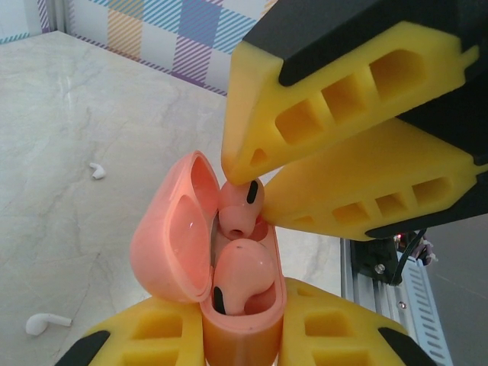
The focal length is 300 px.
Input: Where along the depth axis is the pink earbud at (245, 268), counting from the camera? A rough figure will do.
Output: 3 inches
